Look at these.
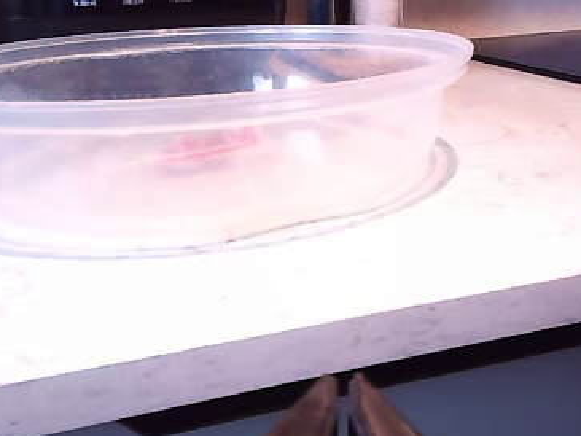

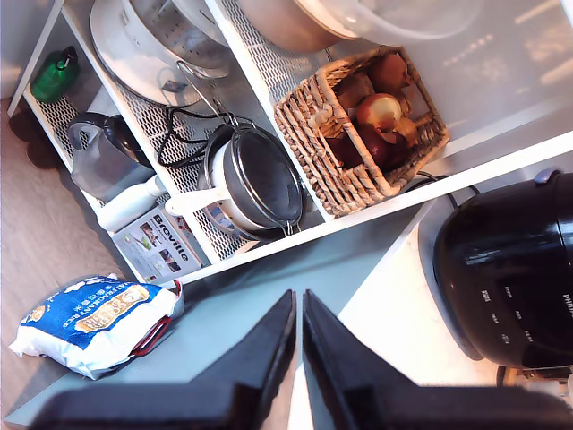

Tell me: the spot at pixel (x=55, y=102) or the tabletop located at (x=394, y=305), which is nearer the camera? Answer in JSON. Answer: {"result": "tabletop located at (x=394, y=305)"}
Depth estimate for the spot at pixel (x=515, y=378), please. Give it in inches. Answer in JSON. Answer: {"result_in": 25.1}
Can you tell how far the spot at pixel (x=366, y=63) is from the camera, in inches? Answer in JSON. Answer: {"result_in": 26.6}
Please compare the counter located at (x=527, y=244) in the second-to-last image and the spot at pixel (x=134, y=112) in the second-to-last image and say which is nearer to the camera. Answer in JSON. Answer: {"result": "spot at pixel (x=134, y=112) in the second-to-last image"}
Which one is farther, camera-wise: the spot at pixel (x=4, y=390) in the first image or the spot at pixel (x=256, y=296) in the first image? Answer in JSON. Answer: {"result": "spot at pixel (x=256, y=296) in the first image"}
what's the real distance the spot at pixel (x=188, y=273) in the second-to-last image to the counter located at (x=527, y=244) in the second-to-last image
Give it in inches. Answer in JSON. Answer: {"result_in": 5.2}
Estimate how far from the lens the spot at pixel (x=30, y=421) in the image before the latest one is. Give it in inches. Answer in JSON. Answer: {"result_in": 8.0}
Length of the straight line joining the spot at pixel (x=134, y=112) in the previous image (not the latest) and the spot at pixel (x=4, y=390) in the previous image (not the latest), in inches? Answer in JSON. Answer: {"result_in": 3.8}
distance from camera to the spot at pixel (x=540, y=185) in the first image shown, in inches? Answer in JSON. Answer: {"result_in": 14.0}
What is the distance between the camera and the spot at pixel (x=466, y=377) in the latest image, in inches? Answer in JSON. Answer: {"result_in": 22.5}
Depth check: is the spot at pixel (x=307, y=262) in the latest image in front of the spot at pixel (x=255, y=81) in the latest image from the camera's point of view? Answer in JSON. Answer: {"result": false}
